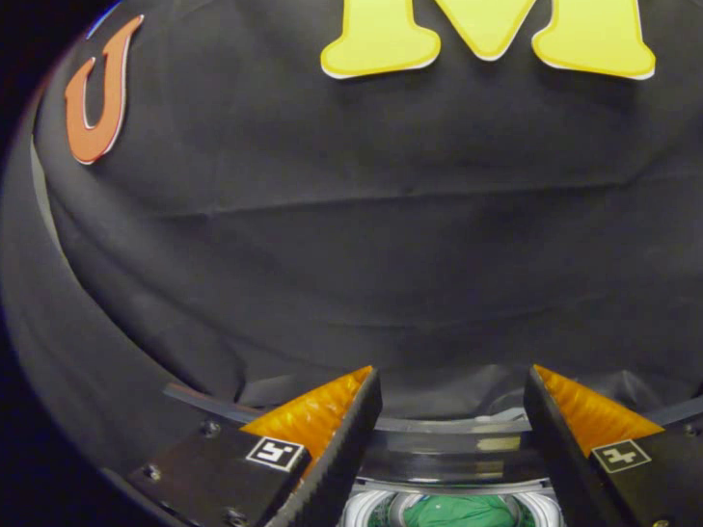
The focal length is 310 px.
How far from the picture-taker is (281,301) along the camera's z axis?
562mm

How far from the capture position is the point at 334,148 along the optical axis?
34.0 centimetres

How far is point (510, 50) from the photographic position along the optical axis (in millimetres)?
214

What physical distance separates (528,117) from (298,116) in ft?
0.857

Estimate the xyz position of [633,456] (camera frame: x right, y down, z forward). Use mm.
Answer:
(69, 67, 42)

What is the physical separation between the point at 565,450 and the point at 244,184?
0.435 metres

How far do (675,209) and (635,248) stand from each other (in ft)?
0.360

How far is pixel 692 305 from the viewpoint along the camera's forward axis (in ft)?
1.152

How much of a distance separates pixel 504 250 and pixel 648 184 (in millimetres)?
256

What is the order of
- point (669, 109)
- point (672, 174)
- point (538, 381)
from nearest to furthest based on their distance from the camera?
point (538, 381), point (669, 109), point (672, 174)

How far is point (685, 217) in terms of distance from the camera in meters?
0.280

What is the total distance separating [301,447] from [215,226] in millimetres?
442

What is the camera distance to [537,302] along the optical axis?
0.468 m

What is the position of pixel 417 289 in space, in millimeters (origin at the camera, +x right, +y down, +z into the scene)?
(103, 48, 485)

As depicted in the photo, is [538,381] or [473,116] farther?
[473,116]

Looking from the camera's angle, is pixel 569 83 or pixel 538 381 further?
pixel 569 83

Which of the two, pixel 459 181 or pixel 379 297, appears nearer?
pixel 459 181

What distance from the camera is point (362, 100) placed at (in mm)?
293

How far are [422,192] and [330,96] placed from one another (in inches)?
6.88

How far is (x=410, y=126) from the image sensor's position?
12.03 inches

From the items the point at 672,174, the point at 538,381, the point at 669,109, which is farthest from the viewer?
the point at 672,174

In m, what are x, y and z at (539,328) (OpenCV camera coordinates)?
(0.351, 0.150, 0.506)

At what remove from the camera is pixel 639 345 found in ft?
1.381
